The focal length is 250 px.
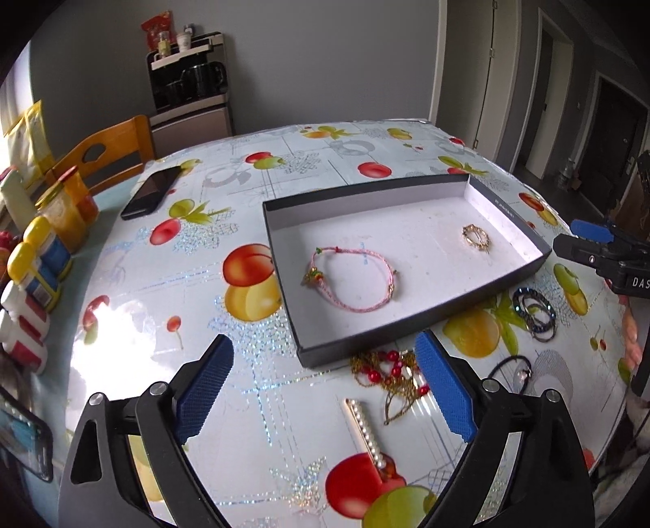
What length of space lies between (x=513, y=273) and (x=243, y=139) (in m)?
0.572

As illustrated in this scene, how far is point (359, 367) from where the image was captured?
17.2cm

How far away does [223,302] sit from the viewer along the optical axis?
0.218 m

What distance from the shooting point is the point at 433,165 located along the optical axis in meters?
0.402

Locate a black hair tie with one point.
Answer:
(510, 368)

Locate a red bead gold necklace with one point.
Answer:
(388,376)

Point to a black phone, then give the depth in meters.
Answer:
[151, 191], 0.358 meters

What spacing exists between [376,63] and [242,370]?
1595 mm

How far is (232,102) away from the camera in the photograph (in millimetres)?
1047

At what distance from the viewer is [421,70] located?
112.6cm

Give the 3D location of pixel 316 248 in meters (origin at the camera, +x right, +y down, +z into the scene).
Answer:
(-0.009, -0.019, 0.240)

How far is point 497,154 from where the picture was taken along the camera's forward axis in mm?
1752

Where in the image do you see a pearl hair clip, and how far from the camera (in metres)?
[368,433], 0.141 metres

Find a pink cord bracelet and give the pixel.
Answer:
[352,280]

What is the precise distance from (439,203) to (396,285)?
166 millimetres

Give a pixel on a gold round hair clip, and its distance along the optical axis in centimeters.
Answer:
[476,237], 26.7 centimeters

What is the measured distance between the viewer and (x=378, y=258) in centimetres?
24.5

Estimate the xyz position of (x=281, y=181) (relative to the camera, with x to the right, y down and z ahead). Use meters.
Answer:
(-0.066, -0.132, 0.358)

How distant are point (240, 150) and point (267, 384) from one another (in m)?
0.458

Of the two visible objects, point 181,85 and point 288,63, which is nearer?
point 181,85

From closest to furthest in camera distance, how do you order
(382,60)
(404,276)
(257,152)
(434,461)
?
(434,461)
(404,276)
(257,152)
(382,60)

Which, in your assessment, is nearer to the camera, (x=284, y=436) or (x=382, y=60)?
(x=284, y=436)

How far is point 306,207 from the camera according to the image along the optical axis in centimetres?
27.0
